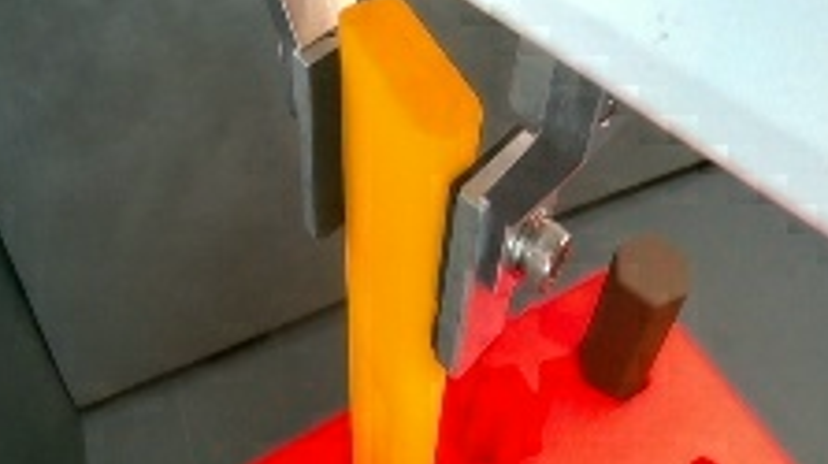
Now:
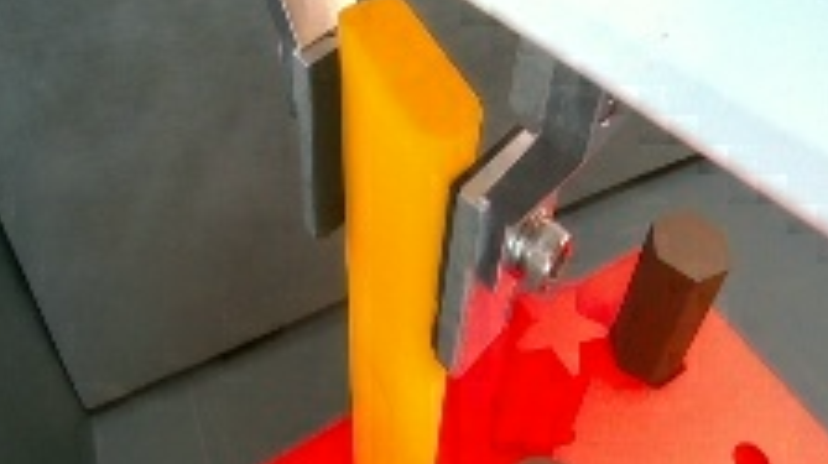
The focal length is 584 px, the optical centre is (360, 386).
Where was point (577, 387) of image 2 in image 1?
[540, 403]
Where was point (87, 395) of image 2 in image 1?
[78, 394]
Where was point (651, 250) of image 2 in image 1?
[616, 273]
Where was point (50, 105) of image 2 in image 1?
[44, 114]
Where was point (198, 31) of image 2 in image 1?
[189, 44]
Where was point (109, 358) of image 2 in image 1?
[100, 358]
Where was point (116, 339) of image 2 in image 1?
[107, 340]
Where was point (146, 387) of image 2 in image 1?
[136, 387]
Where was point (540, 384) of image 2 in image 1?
[505, 400]
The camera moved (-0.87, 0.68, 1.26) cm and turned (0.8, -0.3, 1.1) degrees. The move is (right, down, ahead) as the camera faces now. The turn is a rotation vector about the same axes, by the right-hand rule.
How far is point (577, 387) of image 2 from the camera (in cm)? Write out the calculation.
In image 1: (540, 403)
Lens distortion: small
With the camera's turn undone = (540, 403) rotated by (-0.8, 0.3, -1.1) degrees = (544, 408)
Shift in x = 544 - 577 = -33 px
Pixels from centre = 544 - 360 = 184 px
Depth = (focal length × move right - pixels from centre × move ahead) / shift = (584 × (-0.87) - 184 × 1.26) / (-33) = (-508.08 - 231.84) / (-33) = -739.92 / (-33) = 22.4 cm
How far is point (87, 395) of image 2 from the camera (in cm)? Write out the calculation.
In image 1: (78, 394)
Lens distortion: small
With the camera's turn undone = (78, 394) rotated by (-0.8, 0.3, -1.1) degrees = (82, 407)
Shift in y = 407 - 395 = 12 px
Pixels from centre = 407 - 386 = 21 px
Depth = (focal length × move down - pixels from centre × move ahead) / shift = (584 × 0.68 - 21 × 1.26) / 12 = (397.12 - 26.46) / 12 = 370.66 / 12 = 30.9 cm
